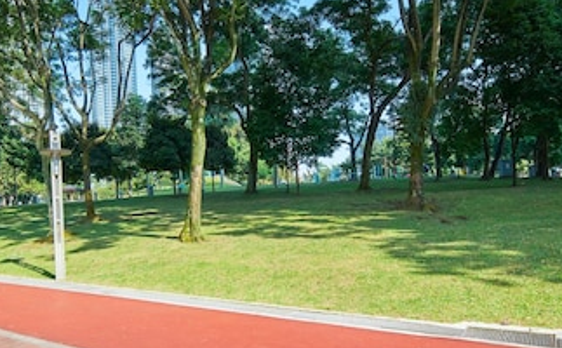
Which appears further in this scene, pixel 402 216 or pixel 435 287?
pixel 402 216

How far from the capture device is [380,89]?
32855 millimetres

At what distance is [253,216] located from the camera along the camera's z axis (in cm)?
1860

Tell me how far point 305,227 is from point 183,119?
2563 cm

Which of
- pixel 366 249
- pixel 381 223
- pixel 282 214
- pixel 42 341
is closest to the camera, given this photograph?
pixel 42 341

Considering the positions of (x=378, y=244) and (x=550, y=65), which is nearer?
(x=378, y=244)

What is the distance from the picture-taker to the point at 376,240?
11.5 m

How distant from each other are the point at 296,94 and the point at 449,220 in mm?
17970

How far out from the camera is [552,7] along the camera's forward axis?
78.3 ft

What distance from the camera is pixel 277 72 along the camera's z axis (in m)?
30.6

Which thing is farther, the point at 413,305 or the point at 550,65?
the point at 550,65

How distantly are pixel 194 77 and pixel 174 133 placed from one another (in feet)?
82.5

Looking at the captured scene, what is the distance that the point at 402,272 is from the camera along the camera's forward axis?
838 centimetres

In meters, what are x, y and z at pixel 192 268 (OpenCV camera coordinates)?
(-2.07, 2.20, 9.87)

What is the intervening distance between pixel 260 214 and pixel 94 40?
10825 mm

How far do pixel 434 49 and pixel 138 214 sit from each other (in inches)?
617

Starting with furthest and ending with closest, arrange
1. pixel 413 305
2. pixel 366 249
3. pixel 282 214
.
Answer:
pixel 282 214
pixel 366 249
pixel 413 305

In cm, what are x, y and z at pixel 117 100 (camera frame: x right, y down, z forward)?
(-791, -344, 2104)

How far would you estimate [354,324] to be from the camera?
601 cm

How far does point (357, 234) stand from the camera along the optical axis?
12.6m

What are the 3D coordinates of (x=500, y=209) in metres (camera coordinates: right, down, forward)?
(7.69, 1.40, 16.97)

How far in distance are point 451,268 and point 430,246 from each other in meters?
2.15

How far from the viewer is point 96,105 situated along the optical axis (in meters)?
24.8
